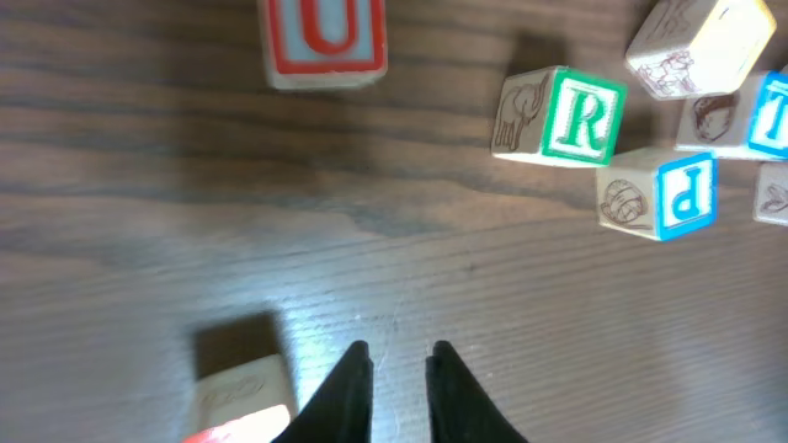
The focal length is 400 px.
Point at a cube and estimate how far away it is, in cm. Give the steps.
Position in the image: (562, 105)
Edge pixels: (499, 106), (618, 128)
Size in pixels = sqrt((618 - 499)**2 + (128 - 106)**2) = 121 px
Actual size ~ 4.0 cm
Depth = focal length * actual size / size in pixels = 400 * 4.0 / 121 = 13.2 cm
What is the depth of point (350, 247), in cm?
14.4
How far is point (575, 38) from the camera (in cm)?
15.5
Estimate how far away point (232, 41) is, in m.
0.120
